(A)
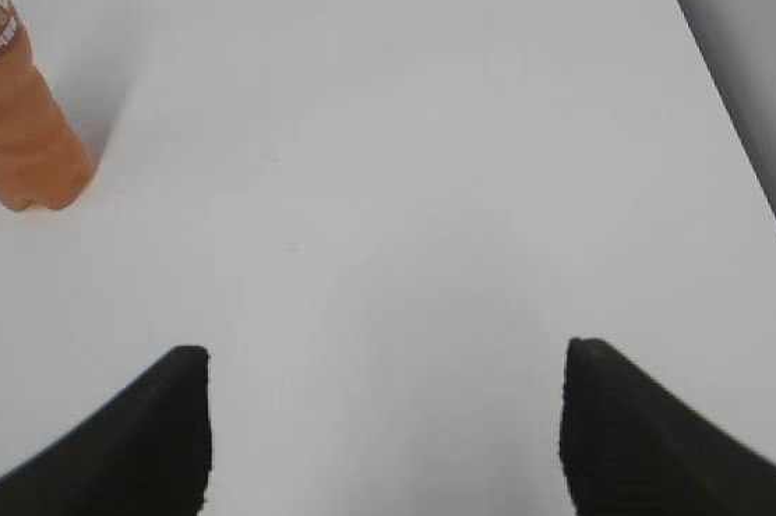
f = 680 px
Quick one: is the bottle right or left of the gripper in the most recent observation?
left
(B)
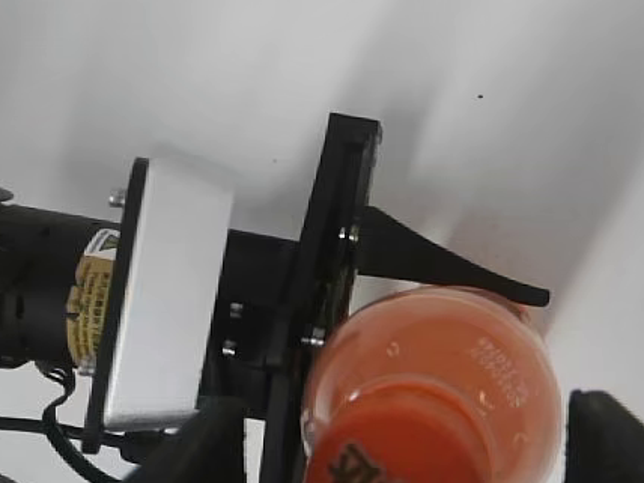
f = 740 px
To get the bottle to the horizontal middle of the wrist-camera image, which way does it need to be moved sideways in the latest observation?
left
